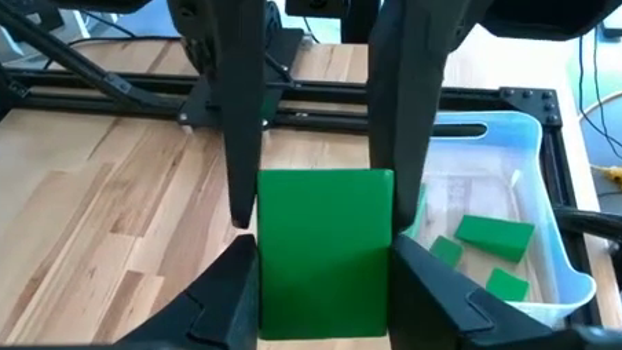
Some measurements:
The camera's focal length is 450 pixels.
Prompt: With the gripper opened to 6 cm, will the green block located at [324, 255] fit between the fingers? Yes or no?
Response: yes

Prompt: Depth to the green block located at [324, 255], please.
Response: roughly 9.7 cm

